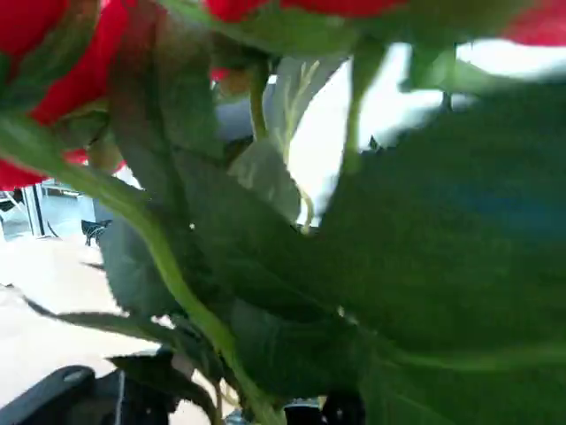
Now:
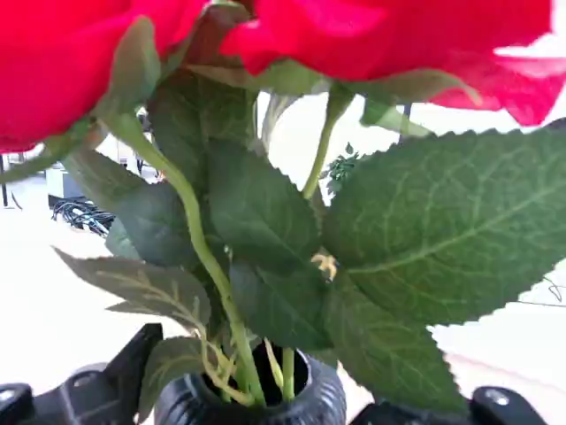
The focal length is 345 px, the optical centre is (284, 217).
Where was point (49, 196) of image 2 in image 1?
[83, 221]
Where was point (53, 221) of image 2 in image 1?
[86, 246]
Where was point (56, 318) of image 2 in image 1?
[94, 352]
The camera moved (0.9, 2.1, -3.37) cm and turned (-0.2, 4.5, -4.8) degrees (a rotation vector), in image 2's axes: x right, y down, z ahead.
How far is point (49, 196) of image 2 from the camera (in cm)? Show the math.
Same point in image 1: (83, 221)
Lens distortion: small
With the camera's turn undone = (83, 221) rotated by (0.2, -4.5, 4.8) degrees = (45, 201)
Shift in y = 201 - 196 = 5 px, too small to triangulate
Depth by eye ≈ 112.3 cm
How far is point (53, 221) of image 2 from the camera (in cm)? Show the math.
Same point in image 1: (86, 246)
Lens distortion: small
With the camera's turn undone = (86, 246) rotated by (0.2, -4.5, 4.8) degrees = (46, 228)
Shift in x = 46 - 53 = -7 px, too small to triangulate
Depth by eye ≈ 98.4 cm
